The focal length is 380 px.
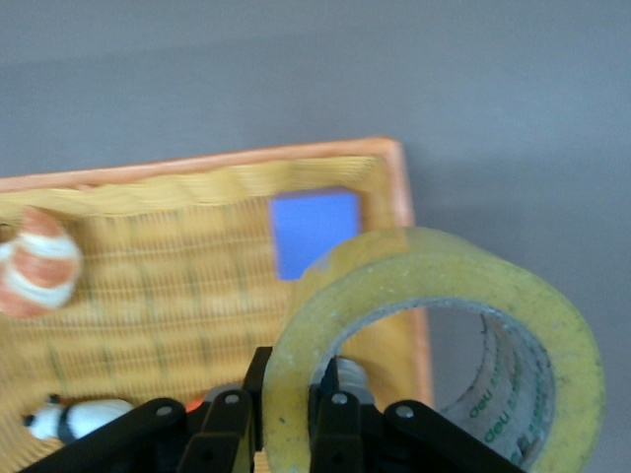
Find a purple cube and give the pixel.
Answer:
[313,231]

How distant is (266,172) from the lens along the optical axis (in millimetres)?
288

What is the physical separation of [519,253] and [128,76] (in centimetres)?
38.1

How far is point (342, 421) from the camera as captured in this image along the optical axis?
10.7 cm

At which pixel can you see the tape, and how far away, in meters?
(395, 265), 0.115 meters

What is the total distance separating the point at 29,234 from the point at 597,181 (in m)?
0.487

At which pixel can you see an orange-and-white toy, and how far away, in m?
(40,261), 0.291 m

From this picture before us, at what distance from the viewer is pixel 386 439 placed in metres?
0.107

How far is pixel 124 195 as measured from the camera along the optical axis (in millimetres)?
298

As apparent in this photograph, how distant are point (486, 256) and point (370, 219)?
0.195 meters

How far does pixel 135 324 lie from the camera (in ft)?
1.148

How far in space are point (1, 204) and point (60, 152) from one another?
6.3 cm

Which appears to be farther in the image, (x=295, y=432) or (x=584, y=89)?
(x=584, y=89)

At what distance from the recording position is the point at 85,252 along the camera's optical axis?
1.106 ft

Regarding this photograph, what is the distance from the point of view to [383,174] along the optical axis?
11.23 inches

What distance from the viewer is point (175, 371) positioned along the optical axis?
35.9 cm

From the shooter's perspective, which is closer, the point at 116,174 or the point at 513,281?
the point at 513,281

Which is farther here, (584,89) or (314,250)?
(584,89)

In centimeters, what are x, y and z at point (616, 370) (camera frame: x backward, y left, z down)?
(-38.4, -30.2, 13.1)

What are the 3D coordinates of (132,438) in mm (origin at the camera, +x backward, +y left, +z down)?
(-100, 49, 52)
